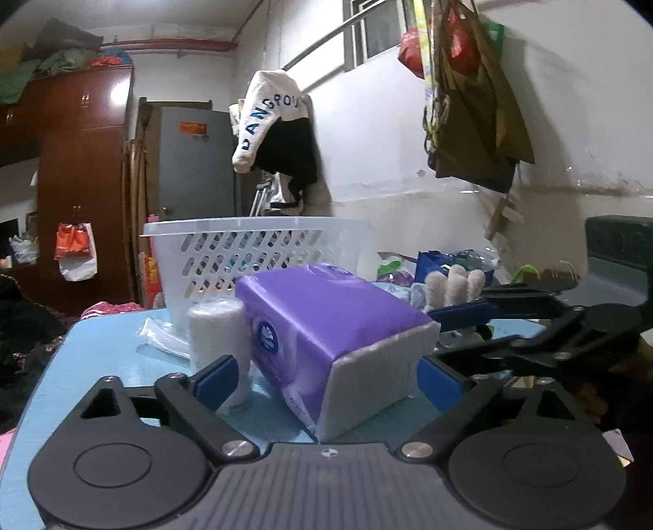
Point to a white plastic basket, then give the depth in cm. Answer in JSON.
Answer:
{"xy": [253, 252], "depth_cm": 33.5}

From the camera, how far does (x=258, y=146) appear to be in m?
1.26

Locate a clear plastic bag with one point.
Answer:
(159, 334)

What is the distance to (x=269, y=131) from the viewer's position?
132.8cm

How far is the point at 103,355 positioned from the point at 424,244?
104.3cm

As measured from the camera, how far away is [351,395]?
0.523 ft

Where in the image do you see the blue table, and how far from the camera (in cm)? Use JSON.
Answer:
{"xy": [81, 366], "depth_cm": 22.1}

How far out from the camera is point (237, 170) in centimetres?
133.9

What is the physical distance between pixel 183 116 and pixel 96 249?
1.42 m

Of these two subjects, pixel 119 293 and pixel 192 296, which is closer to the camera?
pixel 192 296

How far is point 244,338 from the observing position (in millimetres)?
197

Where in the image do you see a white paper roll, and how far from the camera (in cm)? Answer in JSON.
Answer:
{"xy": [218, 338], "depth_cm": 18.4}

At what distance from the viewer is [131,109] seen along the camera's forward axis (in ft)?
6.70

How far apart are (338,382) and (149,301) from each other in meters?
2.60

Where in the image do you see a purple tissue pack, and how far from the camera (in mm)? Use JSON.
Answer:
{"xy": [338, 326], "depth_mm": 168}

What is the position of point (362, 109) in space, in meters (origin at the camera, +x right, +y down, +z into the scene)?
(0.157, -0.825, 1.202)

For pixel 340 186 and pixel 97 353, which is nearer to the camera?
pixel 97 353

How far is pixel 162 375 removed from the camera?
0.23 m

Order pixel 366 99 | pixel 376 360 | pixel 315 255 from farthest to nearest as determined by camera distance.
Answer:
pixel 366 99
pixel 315 255
pixel 376 360

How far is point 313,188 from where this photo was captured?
1.61 meters

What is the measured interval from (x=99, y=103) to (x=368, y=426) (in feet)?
9.05

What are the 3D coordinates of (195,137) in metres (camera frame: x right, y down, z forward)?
(-1.215, -1.411, 2.361)
